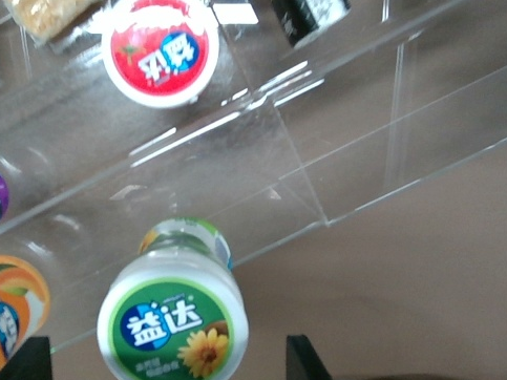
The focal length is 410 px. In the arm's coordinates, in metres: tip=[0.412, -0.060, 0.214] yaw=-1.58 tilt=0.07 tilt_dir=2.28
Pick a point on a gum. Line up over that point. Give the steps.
Gum: at (173, 328)
Spot straight below the gripper: (172, 340)
Offset right in the image ≈ 0.002 m
Offset up in the image ≈ 0.009 m
Image right, in the arm's axes = (cos(yaw), sin(yaw)) = (cos(-1.58), sin(-1.58)) = (-0.009, -1.000)
Image up, in the arm's axes = (-sin(yaw), cos(yaw)) = (1.000, -0.009)
Move = offset right × image right + offset up × image up = 0.002 × (-0.009, -1.000) + 0.009 × (1.000, -0.009) = (0.009, -0.002) m
New position = tip + move = (0.412, -0.060) + (0.009, -0.002) = (0.421, -0.062) m
Length of the move = √(0.009² + (-0.002)²) = 0.009 m
Lined up to begin with (within 0.02 m)? 0.009 < 0.02, so yes
